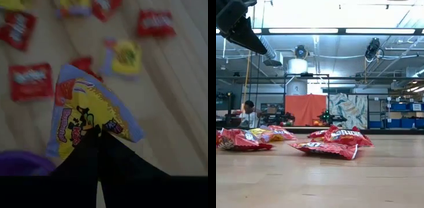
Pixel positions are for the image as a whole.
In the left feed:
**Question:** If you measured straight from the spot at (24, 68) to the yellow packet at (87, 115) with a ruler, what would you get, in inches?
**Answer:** 11.2 in

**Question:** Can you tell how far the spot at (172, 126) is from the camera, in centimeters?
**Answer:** 38.9 cm

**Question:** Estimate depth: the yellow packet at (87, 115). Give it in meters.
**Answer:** 0.117 m

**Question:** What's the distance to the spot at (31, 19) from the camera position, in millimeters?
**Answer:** 365 mm

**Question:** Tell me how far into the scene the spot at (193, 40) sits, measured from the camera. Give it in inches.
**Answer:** 16.5 in

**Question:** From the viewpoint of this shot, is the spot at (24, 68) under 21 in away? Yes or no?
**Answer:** Yes

